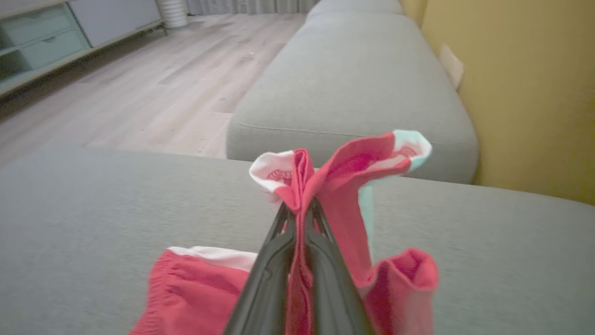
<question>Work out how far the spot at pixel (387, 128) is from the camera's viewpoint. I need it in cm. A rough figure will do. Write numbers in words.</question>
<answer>Forty-six centimetres.</answer>
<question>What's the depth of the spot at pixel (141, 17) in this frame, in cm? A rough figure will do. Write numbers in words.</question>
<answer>Two hundred twenty-seven centimetres.</answer>
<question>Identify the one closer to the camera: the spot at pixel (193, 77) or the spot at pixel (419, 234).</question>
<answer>The spot at pixel (419, 234).</answer>
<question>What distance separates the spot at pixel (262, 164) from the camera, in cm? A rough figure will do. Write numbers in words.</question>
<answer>Eleven centimetres.</answer>
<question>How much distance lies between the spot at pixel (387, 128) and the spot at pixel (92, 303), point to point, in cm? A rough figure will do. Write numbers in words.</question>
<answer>Fifty centimetres.</answer>
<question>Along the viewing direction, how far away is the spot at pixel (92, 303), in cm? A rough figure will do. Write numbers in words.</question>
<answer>Twenty centimetres.</answer>
